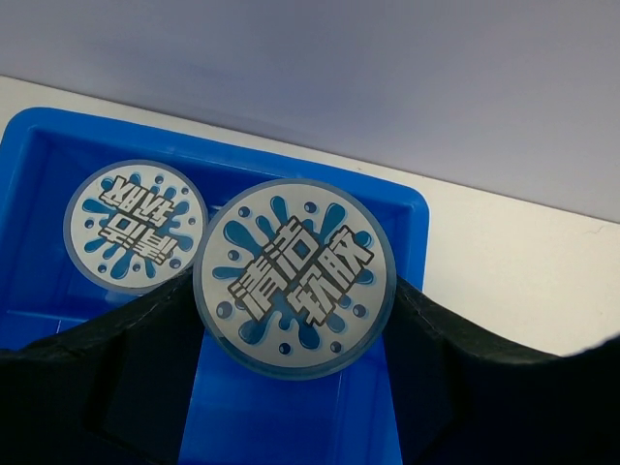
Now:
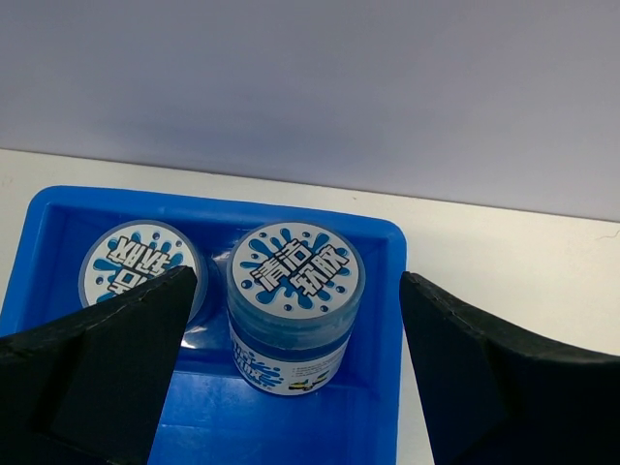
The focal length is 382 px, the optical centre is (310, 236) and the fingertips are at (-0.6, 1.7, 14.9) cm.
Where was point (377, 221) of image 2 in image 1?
[399, 187]
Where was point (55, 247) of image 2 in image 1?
[36, 180]
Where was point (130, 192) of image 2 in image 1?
[131, 125]
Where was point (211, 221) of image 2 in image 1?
[225, 169]
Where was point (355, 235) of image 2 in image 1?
[374, 200]
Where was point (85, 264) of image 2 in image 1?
[73, 204]
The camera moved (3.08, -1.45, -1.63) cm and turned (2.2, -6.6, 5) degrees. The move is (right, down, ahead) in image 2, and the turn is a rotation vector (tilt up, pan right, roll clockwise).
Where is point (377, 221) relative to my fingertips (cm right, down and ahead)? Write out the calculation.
Same point in image 1: (399, 187)
Lens distortion: small
With the camera's turn undone = (399, 187) rotated by (-2.2, 6.6, -5) degrees = (442, 191)
Disparity in x = 442 − 377 = 65 px
Pixels from centre = 442 − 310 = 132 px
Depth = (focal length × move right − pixels from centre × move ahead) ÷ disparity = (382 × 3.08 − 132 × (-1.63)) ÷ 65 = (1176.56 − (-215.16)) ÷ 65 = 1391.72 ÷ 65 = 21.4 cm
Right of the camera = (x − centre x) × depth ÷ focal length = (377 − 310) × 21.4 ÷ 382 = 3.8 cm
Down from the camera = (y − centre y) × depth ÷ focal length = (221 − 236) × 21.4 ÷ 382 = -0.8 cm
Offset = (right, down, depth) − fingertips = (3.8, -0.8, 21.4) − (-0.6, 1.7, 14.9) = (4.4, -2.5, 6.5) cm
Would closing now pinch that exact spot? no
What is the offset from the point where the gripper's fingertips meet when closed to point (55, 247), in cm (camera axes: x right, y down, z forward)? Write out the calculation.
Same point in image 1: (36, 180)
Lens distortion: small
With the camera's turn undone = (36, 180) rotated by (-2.2, 6.6, -5) degrees = (96, 219)
Disparity in x = 96 − 55 = 41 px
Pixels from centre = 96 − 310 = -214 px
Depth = (focal length × move right − pixels from centre × move ahead) ÷ disparity = (382 × 3.08 − (-214) × (-1.63)) ÷ 41 = (1176.56 − 348.82) ÷ 41 = 827.74 ÷ 41 = 20.2 cm
Right of the camera = (x − centre x) × depth ÷ focal length = (55 − 310) × 20.2 ÷ 382 = -13.5 cm
Down from the camera = (y − centre y) × depth ÷ focal length = (247 − 236) × 20.2 ÷ 382 = 0.6 cm
Offset = (right, down, depth) − fingertips = (-13.5, 0.6, 20.2) − (-0.6, 1.7, 14.9) = (-12.9, -1.1, 5.3) cm
Would closing now pinch that exact spot? no
